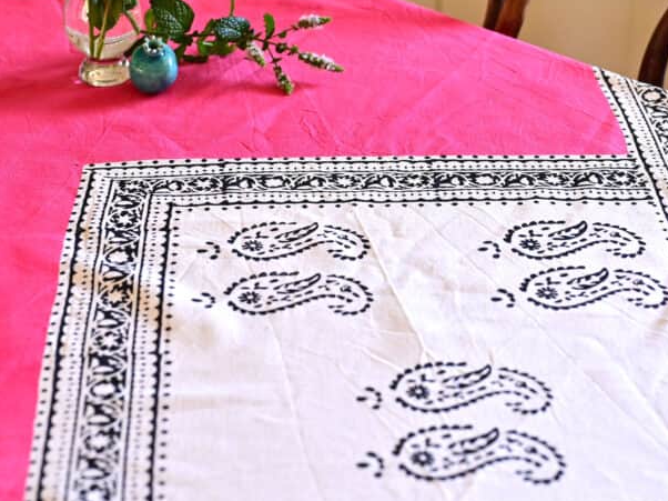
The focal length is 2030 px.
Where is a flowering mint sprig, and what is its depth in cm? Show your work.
Position in the image: (232, 37)
Opposite edges: (144, 19), (340, 64)
Apparent span = √((340 − 144)² + (64 − 19)²) = 201 px
Real span ≈ 21.6 cm
Depth = focal length × real span / apparent span = 2030 × 21.6 / 201 = 218.1 cm
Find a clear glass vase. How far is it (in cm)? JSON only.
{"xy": [89, 42], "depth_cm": 215.2}
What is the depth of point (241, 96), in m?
2.140
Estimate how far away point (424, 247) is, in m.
1.901
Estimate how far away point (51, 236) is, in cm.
191.3
